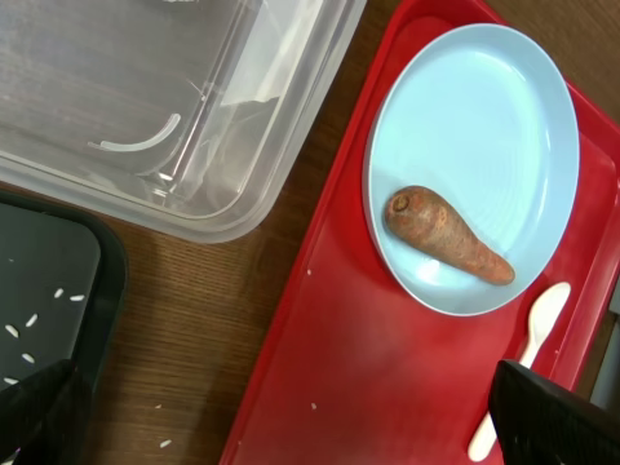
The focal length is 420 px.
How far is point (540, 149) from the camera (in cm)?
30.8
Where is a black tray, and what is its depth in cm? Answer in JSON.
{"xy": [5, 258], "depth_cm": 18.3}
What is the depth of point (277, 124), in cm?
12.8
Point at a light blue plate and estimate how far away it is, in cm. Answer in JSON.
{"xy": [483, 116], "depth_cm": 28.5}
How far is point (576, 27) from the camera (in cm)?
32.0
